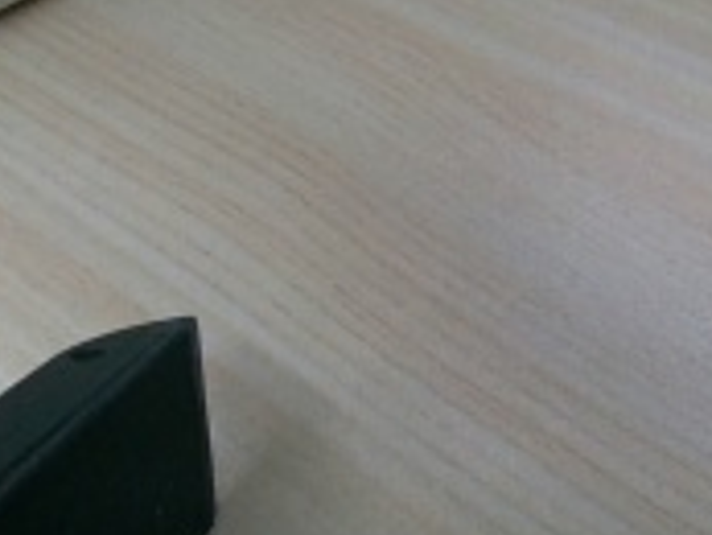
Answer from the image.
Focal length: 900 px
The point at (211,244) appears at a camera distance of 12.0 cm.
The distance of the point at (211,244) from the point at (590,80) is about 5.6 cm.
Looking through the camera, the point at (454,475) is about 10.1 cm away.
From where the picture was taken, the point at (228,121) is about 12.8 cm away.
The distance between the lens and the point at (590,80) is 12.2 cm.
